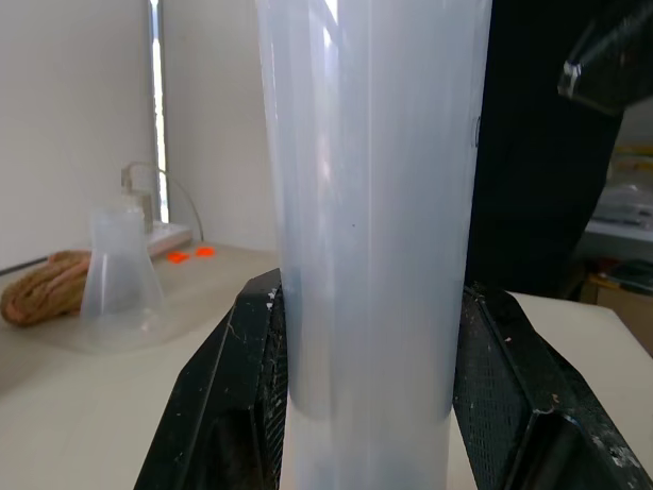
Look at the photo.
Is it the case that the spot at (23,284) is closer to the camera than the barrel seen at (372,205)?
A) Yes
B) No
Answer: B)
Work out how far the spot at (428,302) is from the barrel seen at (372,205). (Unit: centimetres)
Answer: 2.1 centimetres
What distance separates the spot at (428,302) from the camera?
A) 7.5 centimetres
B) 4.4 centimetres
Answer: A)
In three-dimensional space, how far apart are the spot at (319,162) and the spot at (431,334)?
A) 3.7 centimetres
B) 5.5 centimetres
C) 8.2 centimetres
Answer: A)
Out of the spot at (431,334) and the spot at (630,342), which is closer in?
A) the spot at (431,334)
B) the spot at (630,342)
Answer: A)
Measure the straight-line distance from the spot at (342,395) to the spot at (630,342).
A) 58.7 centimetres
B) 93.2 centimetres
Answer: A)
Quick one: depth of the spot at (342,395)?
A) 1.9 centimetres
B) 8.0 centimetres
C) 3.9 centimetres
Answer: B)
How far apart are the spot at (463,123) and the spot at (23,284) in real space, point to point?
A) 16.9 centimetres
B) 47.6 centimetres
C) 28.4 centimetres
Answer: B)
